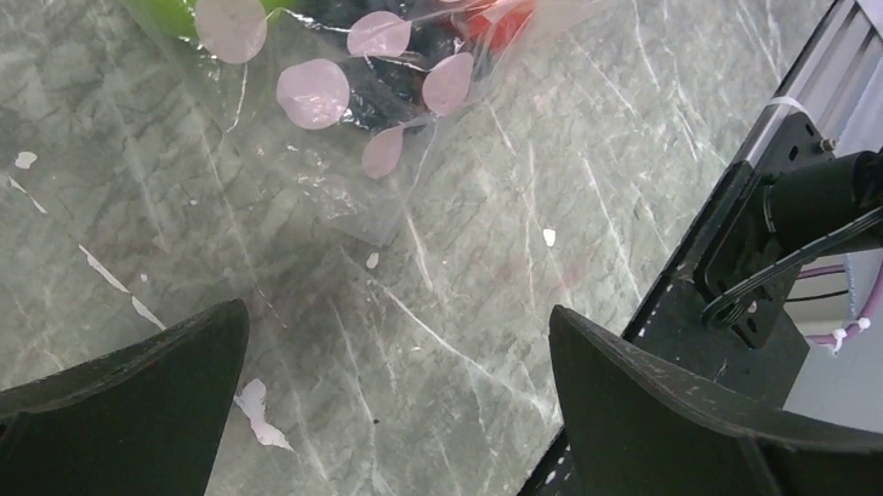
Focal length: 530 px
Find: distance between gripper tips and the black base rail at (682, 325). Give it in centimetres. 24.6 centimetres
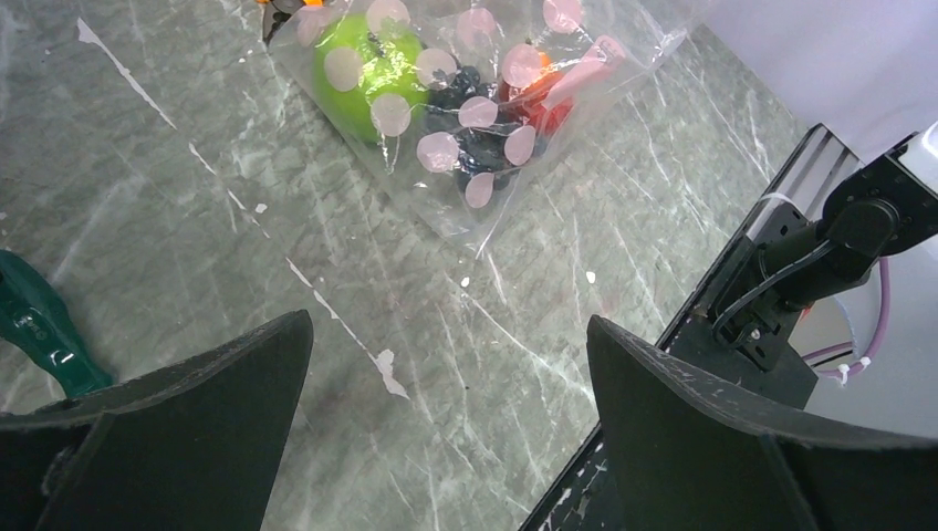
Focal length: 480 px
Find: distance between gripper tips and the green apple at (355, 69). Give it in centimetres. 20.1 centimetres
